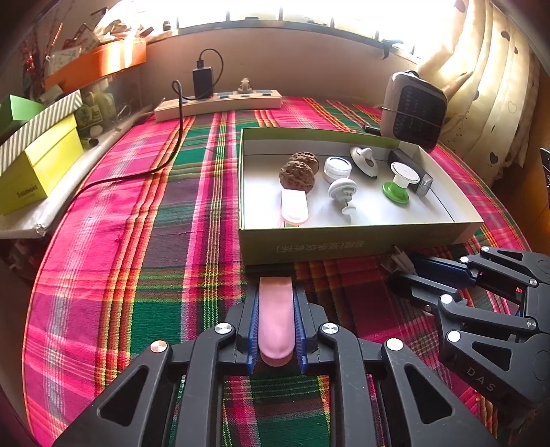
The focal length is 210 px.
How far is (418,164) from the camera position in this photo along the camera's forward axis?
0.759 feet

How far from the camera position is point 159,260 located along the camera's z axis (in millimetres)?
138

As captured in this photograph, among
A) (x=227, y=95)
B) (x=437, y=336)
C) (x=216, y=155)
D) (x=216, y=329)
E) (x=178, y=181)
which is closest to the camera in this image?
(x=216, y=329)

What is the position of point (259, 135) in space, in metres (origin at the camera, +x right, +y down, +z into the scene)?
(-0.016, -0.105, 0.208)

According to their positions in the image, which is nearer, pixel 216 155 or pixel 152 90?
pixel 216 155

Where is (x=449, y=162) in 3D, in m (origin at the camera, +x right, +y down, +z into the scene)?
(0.357, -0.146, 0.306)

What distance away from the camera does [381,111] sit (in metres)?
0.466

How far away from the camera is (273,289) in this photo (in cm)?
10.8

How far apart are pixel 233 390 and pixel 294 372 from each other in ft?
0.112

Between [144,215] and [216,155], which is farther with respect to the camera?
[216,155]

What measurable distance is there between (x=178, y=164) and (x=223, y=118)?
160mm

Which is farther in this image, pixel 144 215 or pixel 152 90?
pixel 152 90

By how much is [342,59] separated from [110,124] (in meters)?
0.608

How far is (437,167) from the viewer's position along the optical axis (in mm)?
198

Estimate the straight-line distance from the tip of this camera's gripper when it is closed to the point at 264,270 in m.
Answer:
0.015

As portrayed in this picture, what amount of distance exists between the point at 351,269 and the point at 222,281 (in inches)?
3.47

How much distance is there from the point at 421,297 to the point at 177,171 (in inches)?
9.67

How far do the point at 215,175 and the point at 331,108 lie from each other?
1.131 feet

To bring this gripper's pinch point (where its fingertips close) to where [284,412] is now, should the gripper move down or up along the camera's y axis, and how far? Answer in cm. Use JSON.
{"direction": "down", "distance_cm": 5.9}

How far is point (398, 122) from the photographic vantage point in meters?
0.257

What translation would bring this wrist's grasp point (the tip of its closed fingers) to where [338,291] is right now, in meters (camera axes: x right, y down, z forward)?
(0.041, 0.002, 0.000)

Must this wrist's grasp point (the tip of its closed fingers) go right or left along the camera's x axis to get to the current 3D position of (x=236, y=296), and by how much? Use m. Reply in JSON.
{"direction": "left", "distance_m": 0.023}

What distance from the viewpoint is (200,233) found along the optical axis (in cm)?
15.5

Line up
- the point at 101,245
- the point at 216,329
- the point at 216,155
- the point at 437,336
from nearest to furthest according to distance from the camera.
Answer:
1. the point at 216,329
2. the point at 437,336
3. the point at 101,245
4. the point at 216,155

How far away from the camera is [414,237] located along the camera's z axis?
0.136m

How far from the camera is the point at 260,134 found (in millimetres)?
208

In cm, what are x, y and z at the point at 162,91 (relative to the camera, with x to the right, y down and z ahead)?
(-31.1, -39.1, 42.6)
